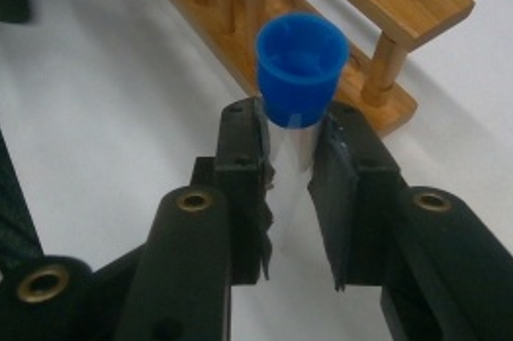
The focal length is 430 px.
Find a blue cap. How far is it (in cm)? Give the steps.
Pixel: (300, 77)
Edge pixels: (257, 70), (341, 70)
Span in pixels = 341 − 257 = 84 px
Physical span ≈ 1.3 cm
Depth = focal length × physical span ÷ span in pixels = 430 × 1.3 ÷ 84 = 6.7 cm
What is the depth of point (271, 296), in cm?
18.8
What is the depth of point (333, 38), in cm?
6.6
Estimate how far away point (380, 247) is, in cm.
7.8
